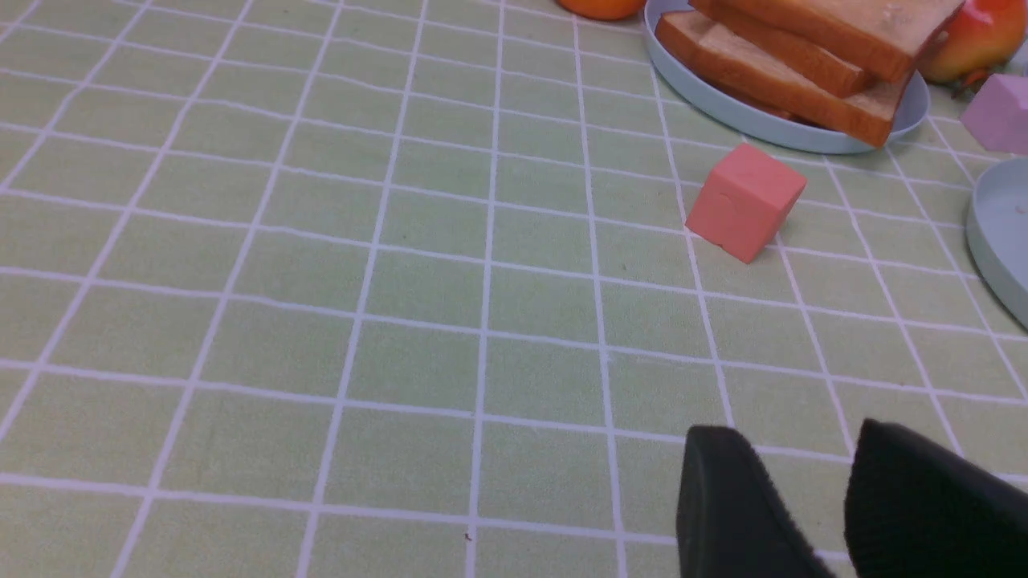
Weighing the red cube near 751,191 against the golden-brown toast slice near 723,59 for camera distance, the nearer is the red cube.
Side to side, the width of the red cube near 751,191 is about 37 mm.
